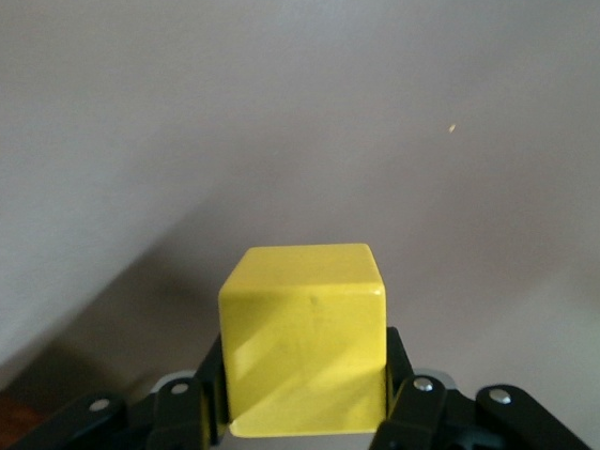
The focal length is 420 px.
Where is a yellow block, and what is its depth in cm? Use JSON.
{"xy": [305, 322], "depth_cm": 13.2}
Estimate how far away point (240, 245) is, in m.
0.40
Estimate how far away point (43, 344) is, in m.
0.39
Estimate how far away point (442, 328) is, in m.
0.47
